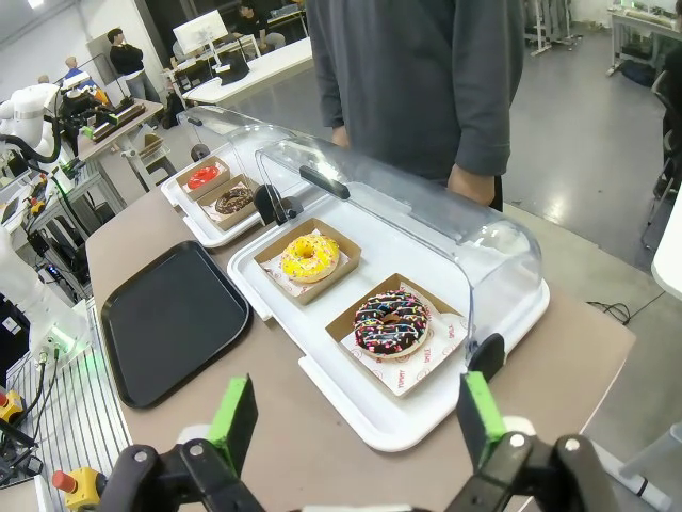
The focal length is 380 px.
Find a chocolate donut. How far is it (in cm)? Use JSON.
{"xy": [391, 322], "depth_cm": 45.6}
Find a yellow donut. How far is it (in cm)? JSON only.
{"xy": [311, 256], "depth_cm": 60.3}
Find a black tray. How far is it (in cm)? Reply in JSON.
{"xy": [178, 314], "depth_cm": 63.6}
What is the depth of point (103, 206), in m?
2.64
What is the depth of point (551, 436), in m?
0.34
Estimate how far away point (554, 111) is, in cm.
233.5
